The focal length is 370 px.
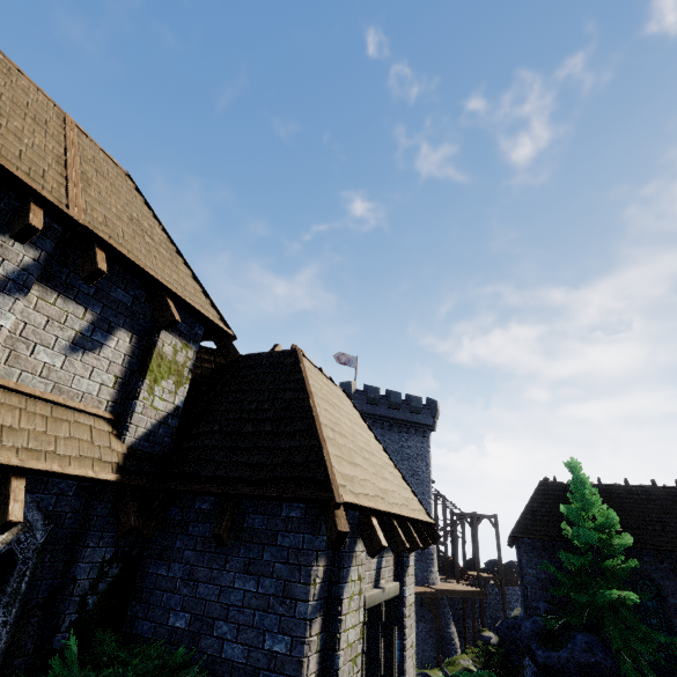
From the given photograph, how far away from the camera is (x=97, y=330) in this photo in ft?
18.2

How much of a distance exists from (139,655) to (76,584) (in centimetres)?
122

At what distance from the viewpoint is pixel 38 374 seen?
4.74 metres

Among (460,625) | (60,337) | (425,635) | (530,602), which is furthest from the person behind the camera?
(460,625)

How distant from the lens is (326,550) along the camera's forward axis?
16.9 feet

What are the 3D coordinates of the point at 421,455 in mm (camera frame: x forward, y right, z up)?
(37851, 8492, -11975)

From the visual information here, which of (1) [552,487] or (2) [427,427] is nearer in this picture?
(1) [552,487]

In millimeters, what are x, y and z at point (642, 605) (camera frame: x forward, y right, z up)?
(18364, 15061, -13252)

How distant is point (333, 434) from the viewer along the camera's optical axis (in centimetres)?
639

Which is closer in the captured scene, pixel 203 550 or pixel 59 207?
pixel 59 207

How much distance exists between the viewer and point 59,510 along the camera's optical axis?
4794mm

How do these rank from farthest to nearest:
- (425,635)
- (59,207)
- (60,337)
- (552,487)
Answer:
1. (425,635)
2. (552,487)
3. (60,337)
4. (59,207)

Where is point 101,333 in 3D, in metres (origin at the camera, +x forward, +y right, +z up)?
(5.58, -3.60, 0.07)

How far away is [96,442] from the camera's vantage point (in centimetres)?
508

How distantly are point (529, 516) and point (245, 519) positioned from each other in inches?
856

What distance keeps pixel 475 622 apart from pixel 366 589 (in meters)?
32.6

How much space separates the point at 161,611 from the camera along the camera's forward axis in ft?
17.2

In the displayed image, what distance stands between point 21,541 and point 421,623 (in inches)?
1410

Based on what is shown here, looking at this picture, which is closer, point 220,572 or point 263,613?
point 263,613

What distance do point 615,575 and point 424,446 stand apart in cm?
2172

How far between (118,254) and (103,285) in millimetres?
667

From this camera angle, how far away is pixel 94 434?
514cm

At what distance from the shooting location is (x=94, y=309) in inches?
217
